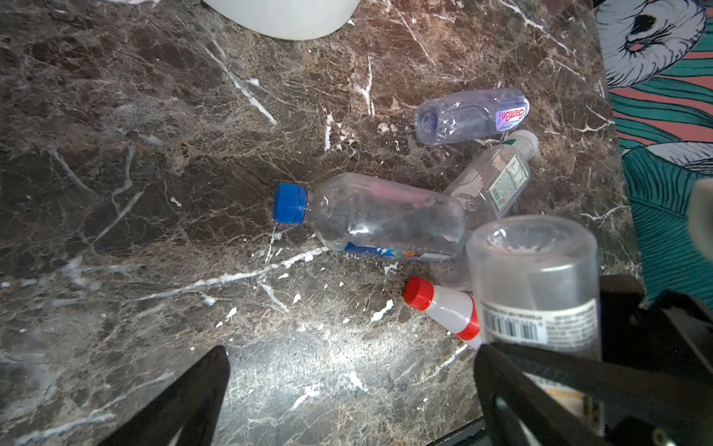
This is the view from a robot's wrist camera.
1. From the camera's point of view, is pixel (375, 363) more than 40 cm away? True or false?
false
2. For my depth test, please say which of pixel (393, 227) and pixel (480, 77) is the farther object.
pixel (480, 77)
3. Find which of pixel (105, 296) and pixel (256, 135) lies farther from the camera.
pixel (256, 135)
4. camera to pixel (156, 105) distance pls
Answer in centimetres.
20.5 cm
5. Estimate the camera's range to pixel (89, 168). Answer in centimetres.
18.4 cm
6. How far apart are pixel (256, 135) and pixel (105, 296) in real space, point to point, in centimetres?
16.2 cm
